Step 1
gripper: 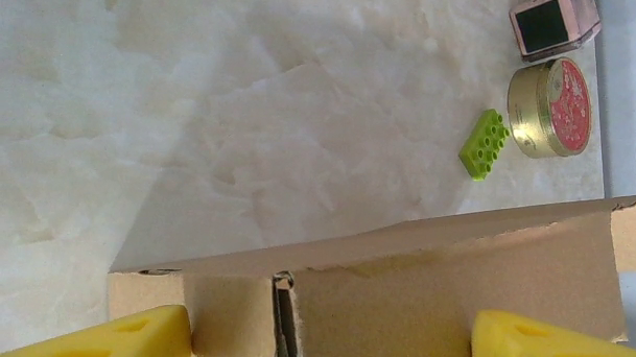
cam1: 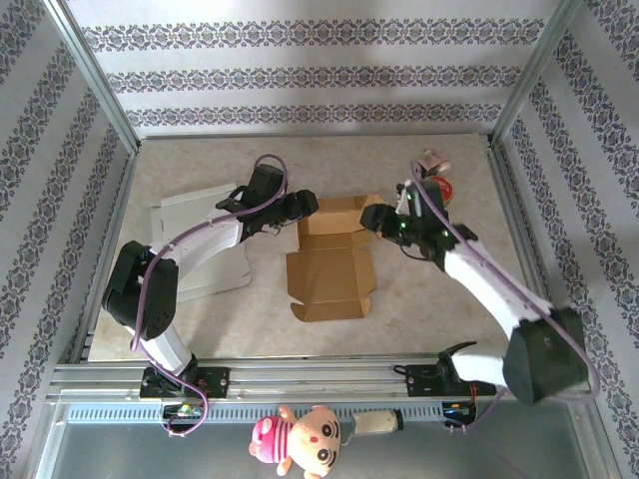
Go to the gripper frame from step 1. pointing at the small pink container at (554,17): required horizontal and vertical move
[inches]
right 8.3 inches; up 1.6 inches

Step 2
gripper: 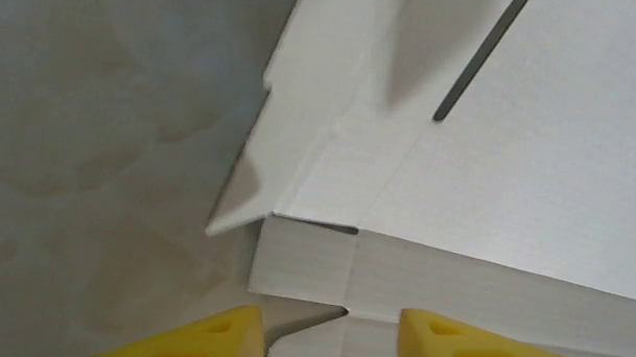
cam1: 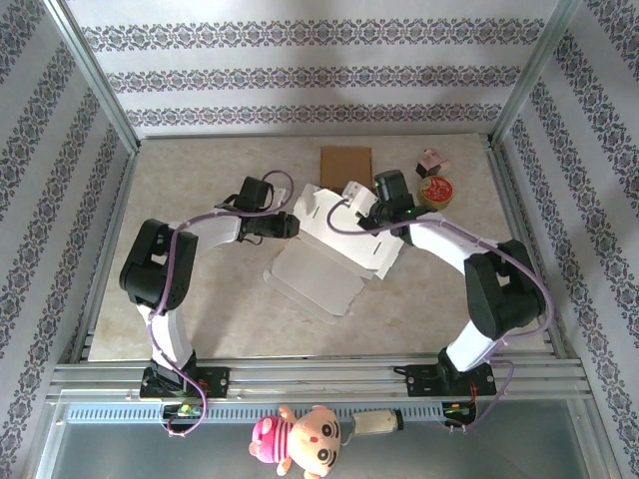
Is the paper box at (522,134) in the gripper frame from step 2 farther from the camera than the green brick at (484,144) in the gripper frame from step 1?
no

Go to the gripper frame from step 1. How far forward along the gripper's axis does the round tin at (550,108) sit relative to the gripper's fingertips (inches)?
11.8 inches

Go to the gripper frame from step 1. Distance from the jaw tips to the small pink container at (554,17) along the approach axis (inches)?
13.7 inches

